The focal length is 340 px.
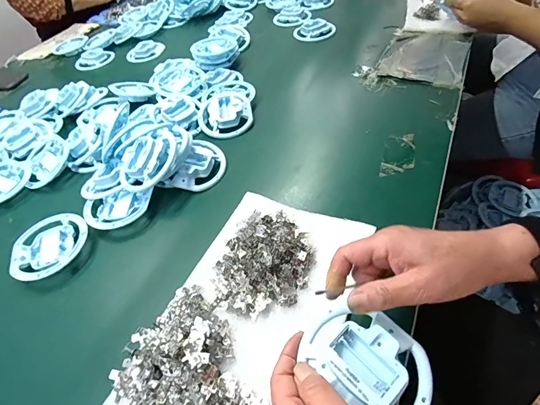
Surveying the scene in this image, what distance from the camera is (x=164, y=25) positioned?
3.378ft

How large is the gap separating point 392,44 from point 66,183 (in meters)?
0.734

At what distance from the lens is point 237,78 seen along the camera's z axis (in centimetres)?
73.2

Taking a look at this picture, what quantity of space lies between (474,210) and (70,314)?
0.836 metres

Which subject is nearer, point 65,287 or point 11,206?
point 65,287

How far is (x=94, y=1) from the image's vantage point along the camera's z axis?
3.711ft

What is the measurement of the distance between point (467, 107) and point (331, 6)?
19.03 inches

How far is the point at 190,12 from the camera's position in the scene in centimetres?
101.9

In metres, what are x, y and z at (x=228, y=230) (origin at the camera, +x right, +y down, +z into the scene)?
(-0.056, 0.037, 0.451)

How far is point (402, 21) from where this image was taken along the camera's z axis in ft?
2.655

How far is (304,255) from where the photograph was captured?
39.6cm

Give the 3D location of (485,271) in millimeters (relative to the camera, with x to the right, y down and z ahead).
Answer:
(172, 55, 269)

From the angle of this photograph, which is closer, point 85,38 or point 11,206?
point 11,206

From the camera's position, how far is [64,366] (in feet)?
1.219

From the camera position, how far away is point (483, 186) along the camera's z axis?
85.6 centimetres

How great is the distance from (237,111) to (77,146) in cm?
29.6

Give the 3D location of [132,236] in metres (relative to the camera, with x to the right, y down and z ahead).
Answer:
(-0.200, 0.049, 0.490)

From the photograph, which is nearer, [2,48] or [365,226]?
[365,226]

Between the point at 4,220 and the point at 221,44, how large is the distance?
56.5 centimetres

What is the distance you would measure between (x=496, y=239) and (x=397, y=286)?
91 millimetres

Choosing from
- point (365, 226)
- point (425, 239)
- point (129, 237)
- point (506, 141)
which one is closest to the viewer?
point (425, 239)

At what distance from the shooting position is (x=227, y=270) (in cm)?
40.5

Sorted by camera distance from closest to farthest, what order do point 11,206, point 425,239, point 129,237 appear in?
point 425,239 → point 129,237 → point 11,206
